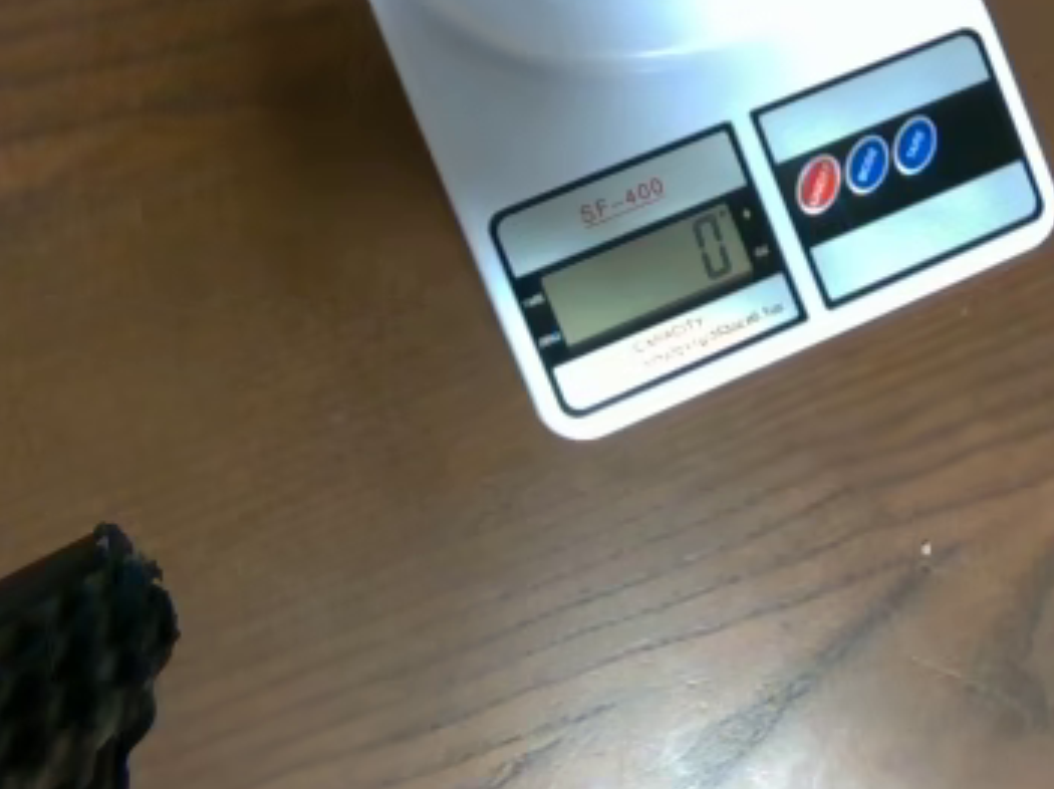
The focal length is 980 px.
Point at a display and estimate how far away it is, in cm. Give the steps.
Location: (688, 260)
Edges: (556, 312), (738, 239)
Apparent span = √((738 − 556)² + (312 − 239)²) = 196 px
Physical span ≈ 5.0 cm
Depth = focal length × physical span ÷ apparent span = 980 × 5.0 ÷ 196 = 25.0 cm
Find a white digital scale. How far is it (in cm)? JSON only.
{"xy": [739, 158], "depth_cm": 25.3}
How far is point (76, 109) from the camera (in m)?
0.259
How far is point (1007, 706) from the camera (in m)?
0.259
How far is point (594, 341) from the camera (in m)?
0.246
